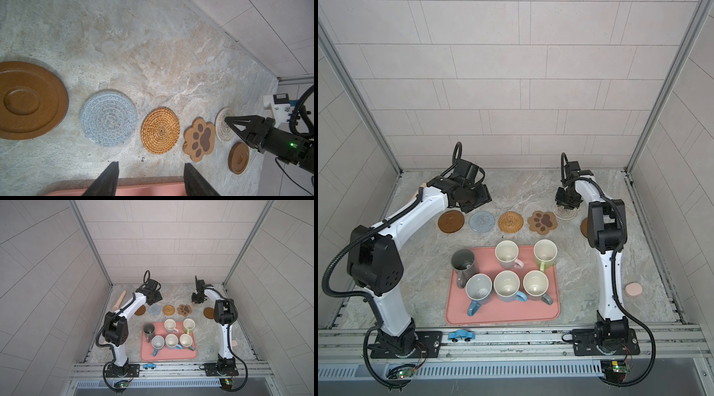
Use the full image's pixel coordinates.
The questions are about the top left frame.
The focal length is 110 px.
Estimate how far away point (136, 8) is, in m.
0.232
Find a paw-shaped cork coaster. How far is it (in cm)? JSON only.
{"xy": [190, 135], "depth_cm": 30.0}
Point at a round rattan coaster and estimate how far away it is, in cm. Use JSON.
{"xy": [160, 131], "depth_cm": 26.4}
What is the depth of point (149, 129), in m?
0.253
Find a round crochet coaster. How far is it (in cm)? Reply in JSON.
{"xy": [108, 118], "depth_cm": 21.7}
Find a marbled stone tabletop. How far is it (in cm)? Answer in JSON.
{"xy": [152, 51], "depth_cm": 25.2}
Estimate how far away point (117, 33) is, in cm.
22.0
